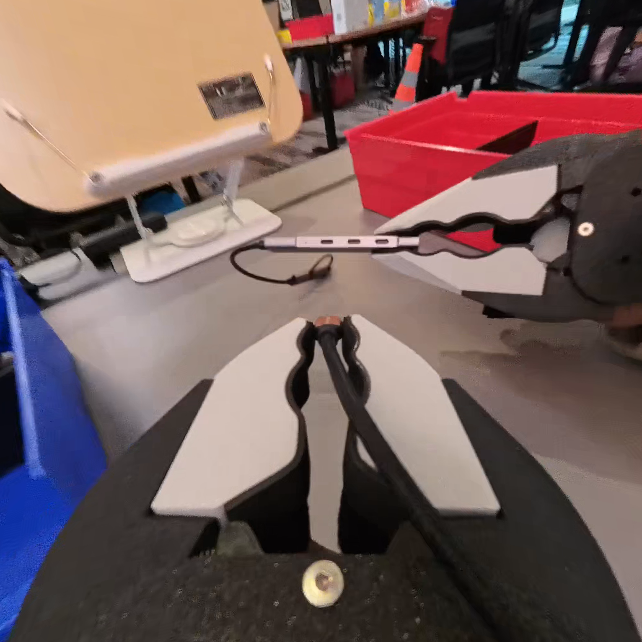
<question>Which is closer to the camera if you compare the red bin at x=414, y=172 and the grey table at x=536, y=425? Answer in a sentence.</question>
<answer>Between the red bin at x=414, y=172 and the grey table at x=536, y=425, the one closer to the camera is the grey table.</answer>
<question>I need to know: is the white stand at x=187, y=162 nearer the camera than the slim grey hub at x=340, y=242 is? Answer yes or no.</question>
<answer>no</answer>
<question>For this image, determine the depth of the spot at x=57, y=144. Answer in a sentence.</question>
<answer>Relative to the camera, the spot at x=57, y=144 sits at a depth of 358 millimeters.</answer>
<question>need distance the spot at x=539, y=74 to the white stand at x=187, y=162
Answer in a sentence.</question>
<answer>In the real scene, the spot at x=539, y=74 and the white stand at x=187, y=162 are separated by 5098 millimeters, point to point.</answer>
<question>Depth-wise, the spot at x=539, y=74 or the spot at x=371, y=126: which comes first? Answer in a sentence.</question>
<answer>Comparing the spot at x=539, y=74 and the spot at x=371, y=126, the smaller distance from the camera belongs to the spot at x=371, y=126.</answer>
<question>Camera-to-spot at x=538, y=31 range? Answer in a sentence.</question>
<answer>From the lens, the spot at x=538, y=31 is about 2891 millimeters away.</answer>
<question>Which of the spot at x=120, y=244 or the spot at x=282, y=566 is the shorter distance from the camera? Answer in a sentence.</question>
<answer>Out of the spot at x=120, y=244 and the spot at x=282, y=566, closest to the camera is the spot at x=282, y=566.</answer>
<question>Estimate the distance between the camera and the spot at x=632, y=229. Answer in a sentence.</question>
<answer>In camera coordinates, the spot at x=632, y=229 has a depth of 156 millimeters.</answer>
